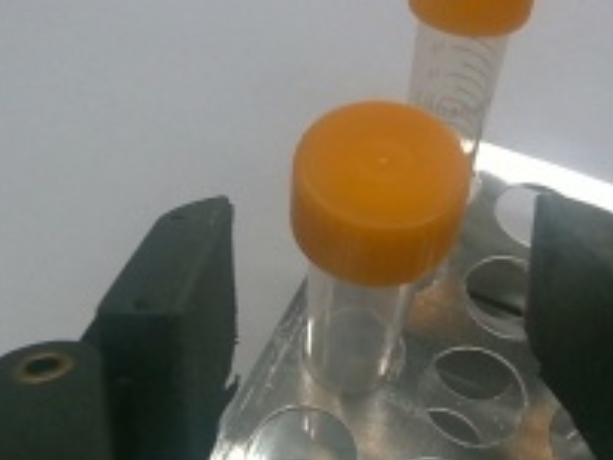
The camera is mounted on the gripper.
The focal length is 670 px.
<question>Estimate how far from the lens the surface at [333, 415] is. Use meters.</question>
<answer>0.115</answer>
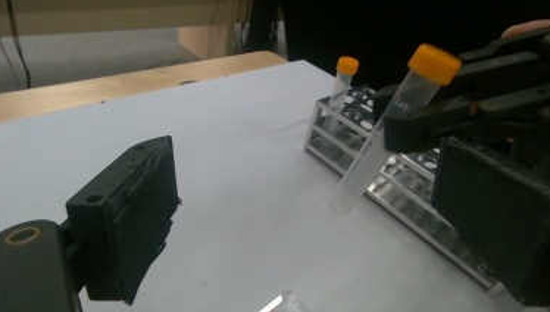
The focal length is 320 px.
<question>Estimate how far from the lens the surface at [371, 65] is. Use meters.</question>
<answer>1.235</answer>
